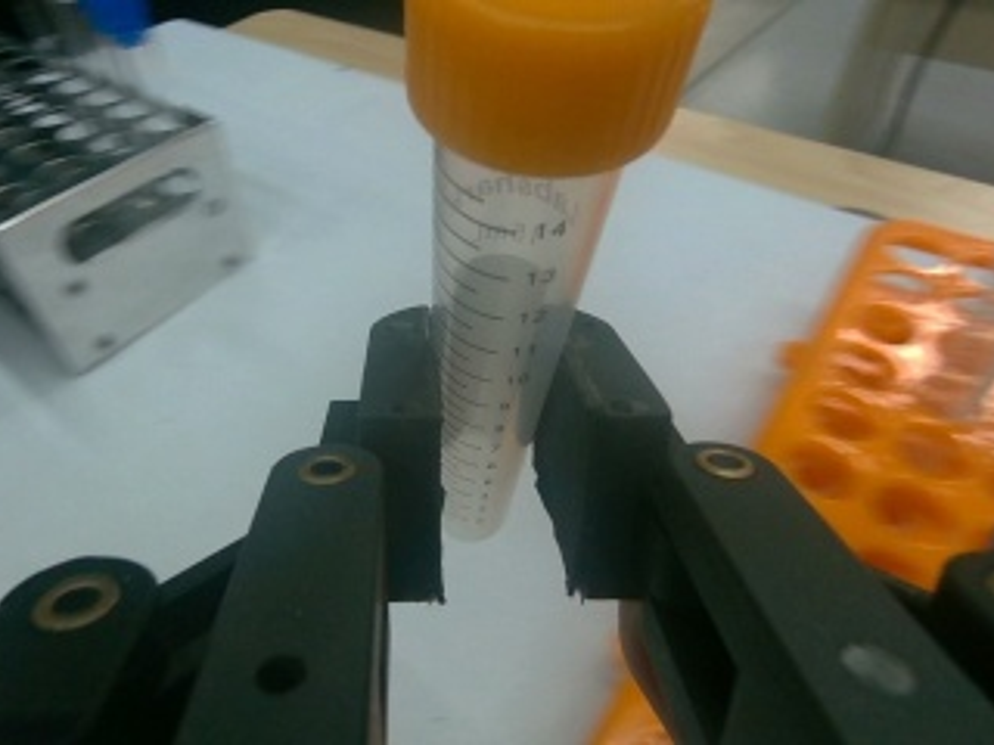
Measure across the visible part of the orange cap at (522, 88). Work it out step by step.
Physical span ≈ 2.1 cm
Endpoints: (408, 88), (678, 88)
Apparent span = 678 - 408 = 270 px
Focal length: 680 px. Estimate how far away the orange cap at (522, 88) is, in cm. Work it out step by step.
Depth = focal length × physical span / apparent span = 680 × 2.1 / 270 = 5.3 cm
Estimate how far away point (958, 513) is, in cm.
16.8
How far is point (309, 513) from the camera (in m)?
0.066
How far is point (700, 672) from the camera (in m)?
0.068
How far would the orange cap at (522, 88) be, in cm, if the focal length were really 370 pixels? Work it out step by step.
Depth = focal length × physical span / apparent span = 370 × 2.1 / 270 = 2.9 cm
